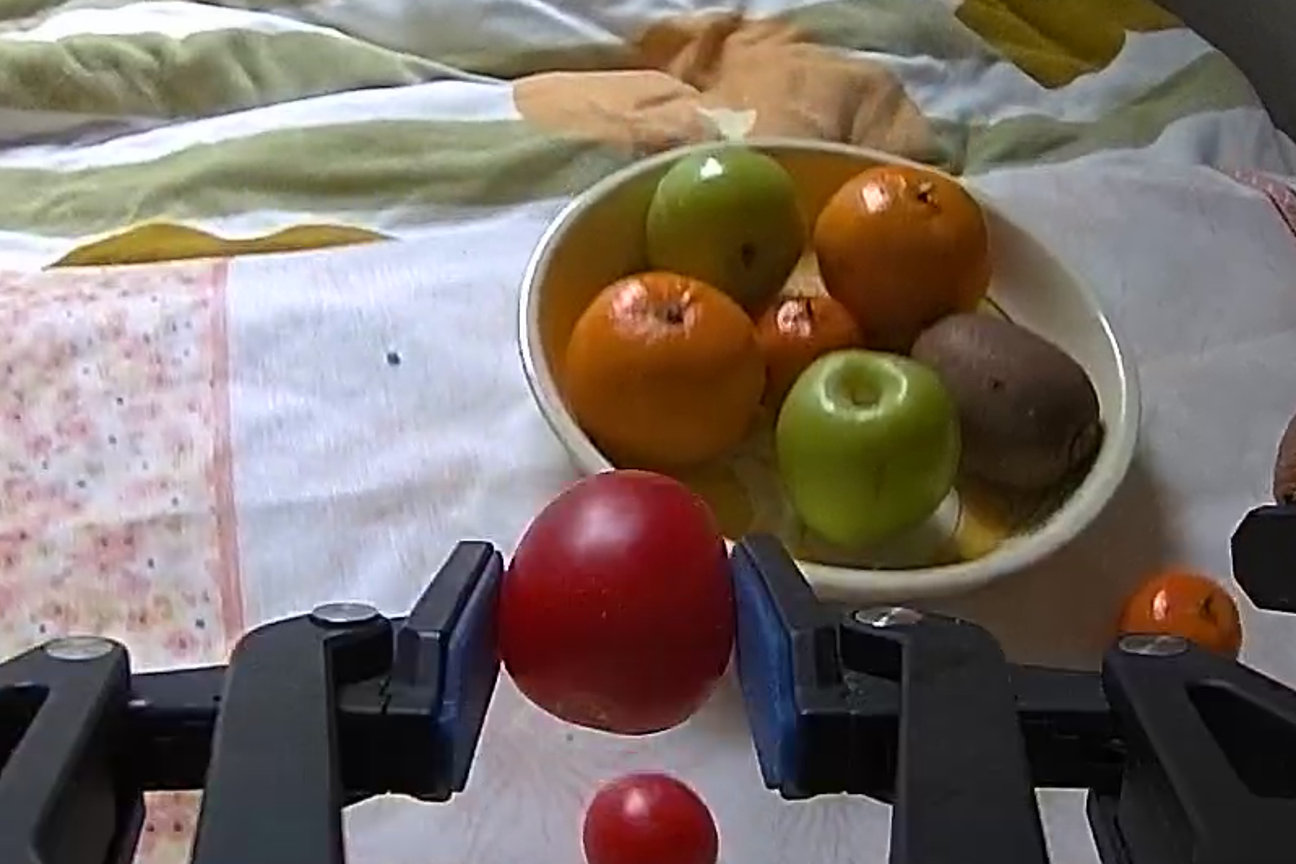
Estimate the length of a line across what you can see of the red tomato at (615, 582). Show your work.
Real span ~ 3.2 cm
Endpoints: (615, 471), (615, 731)
Span in the image = 731 - 471 = 260 px
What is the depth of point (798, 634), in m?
0.114
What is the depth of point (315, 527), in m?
0.344
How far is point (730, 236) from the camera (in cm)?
38.9
